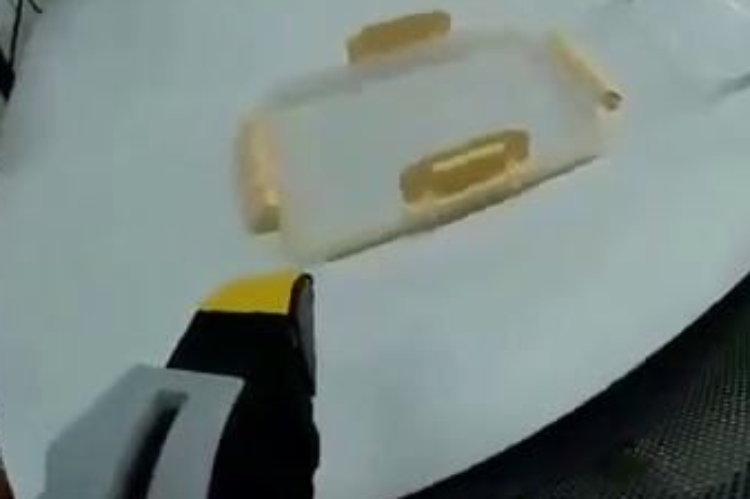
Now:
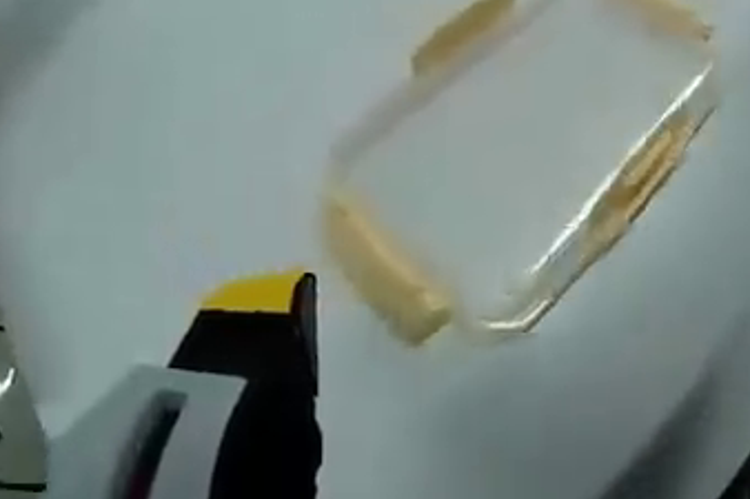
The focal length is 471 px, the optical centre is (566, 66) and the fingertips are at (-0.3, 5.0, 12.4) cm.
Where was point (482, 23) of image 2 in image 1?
[413, 36]
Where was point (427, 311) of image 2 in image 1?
[264, 204]
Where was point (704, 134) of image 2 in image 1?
[568, 175]
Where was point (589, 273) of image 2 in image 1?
[402, 240]
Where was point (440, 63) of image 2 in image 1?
[370, 57]
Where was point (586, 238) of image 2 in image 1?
[409, 210]
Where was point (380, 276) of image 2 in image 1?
[249, 173]
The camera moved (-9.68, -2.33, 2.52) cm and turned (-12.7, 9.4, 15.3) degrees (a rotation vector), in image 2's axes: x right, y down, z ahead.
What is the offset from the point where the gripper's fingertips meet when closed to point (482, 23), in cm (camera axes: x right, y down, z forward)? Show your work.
In image 1: (413, 36)
Lens distortion: small
With the camera's turn undone = (413, 36) rotated by (12.7, -9.4, -15.3) degrees = (299, -19)
Parallax in x = 299 - 482 = -183 px
Pixels from centre = 299 - 566 = -267 px
Depth = (focal length × move right - pixels from centre × move ahead) / parallax = (471 × (-9.68) - (-267) × 2.52) / (-183) = (-4559.28 - (-672.84)) / (-183) = -3886.44 / (-183) = 21.2 cm
Right of the camera = (x - centre x) × depth / focal length = (482 - 566) × 21.2 / 471 = -3.8 cm
Down from the camera = (y - centre y) × depth / focal length = (23 - 66) × 21.2 / 471 = -1.9 cm
From the fingertips = (right, down, depth) - fingertips = (-3.8, -1.9, 21.2) - (-0.3, 5.0, 12.4) = (-3.5, -6.9, 8.8) cm
Would closing now pinch that exact spot? no
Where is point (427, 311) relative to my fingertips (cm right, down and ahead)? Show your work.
In image 1: (264, 204)
Lens distortion: too large to triangulate
Depth by eye ≈ 13.8 cm
Right of the camera ≈ -4.7 cm
Down from the camera ≈ 8.2 cm
From the fingertips = (right, down, depth) - fingertips = (-4.7, 8.2, 13.8) - (-0.3, 5.0, 12.4) = (-4.4, 3.2, 1.4) cm
Would closing now pinch that exact spot? no
